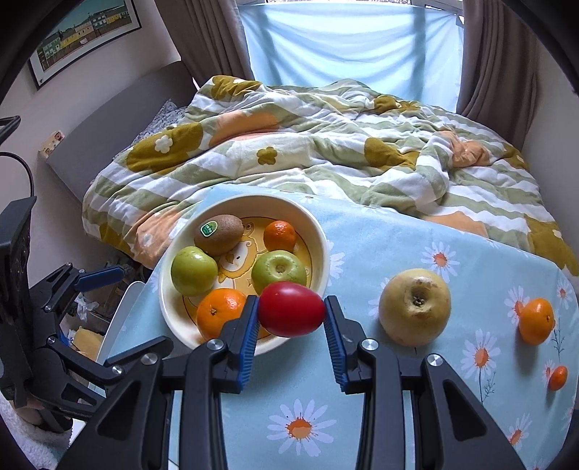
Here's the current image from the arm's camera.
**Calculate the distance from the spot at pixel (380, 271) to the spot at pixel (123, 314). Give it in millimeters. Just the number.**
323

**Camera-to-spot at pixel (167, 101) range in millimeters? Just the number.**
985

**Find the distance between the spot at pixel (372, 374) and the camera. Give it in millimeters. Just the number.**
62

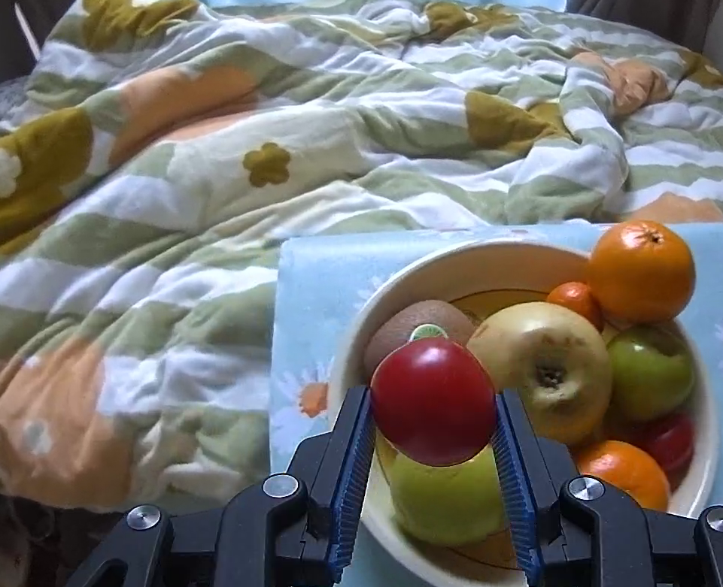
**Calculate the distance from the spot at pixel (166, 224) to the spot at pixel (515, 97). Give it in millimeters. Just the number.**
609

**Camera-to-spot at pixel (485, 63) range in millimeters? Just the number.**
817

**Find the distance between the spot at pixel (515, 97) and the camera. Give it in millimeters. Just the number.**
737

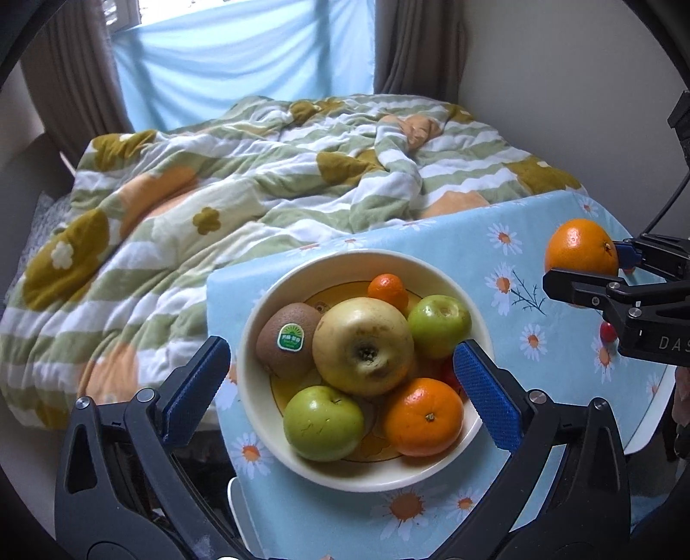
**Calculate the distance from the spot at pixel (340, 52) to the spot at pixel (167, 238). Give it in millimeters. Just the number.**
1237

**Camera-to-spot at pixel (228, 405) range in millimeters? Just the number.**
186

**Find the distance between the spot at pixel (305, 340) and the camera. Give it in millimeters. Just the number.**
183

